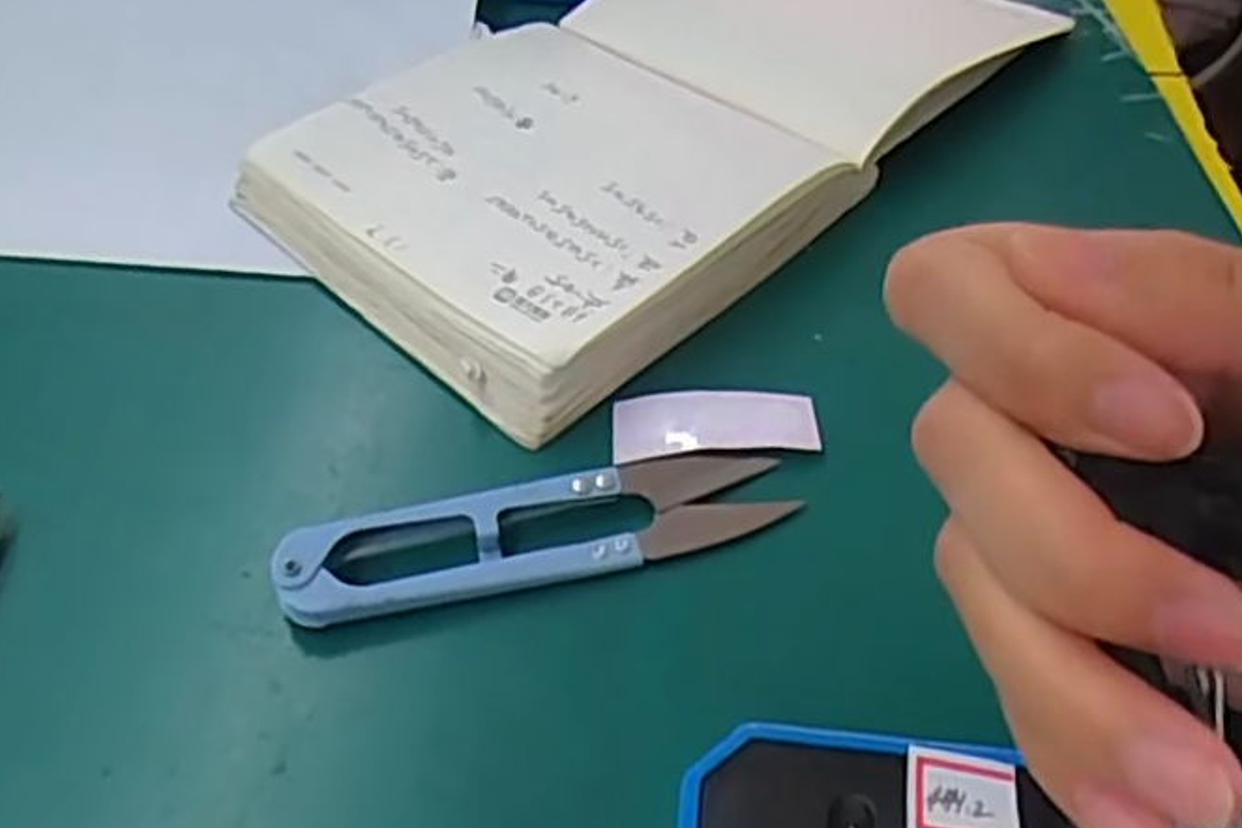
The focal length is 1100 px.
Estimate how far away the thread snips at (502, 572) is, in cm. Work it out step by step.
Opposite edges: (281, 606), (803, 502)
Physical size: about 10.7 cm
Apparent size = sqrt((803 - 281)^2 + (606 - 502)^2) = 532 px
Distance from the camera = focal length * physical size / apparent size = 1100 * 10.7 / 532 = 22.1 cm
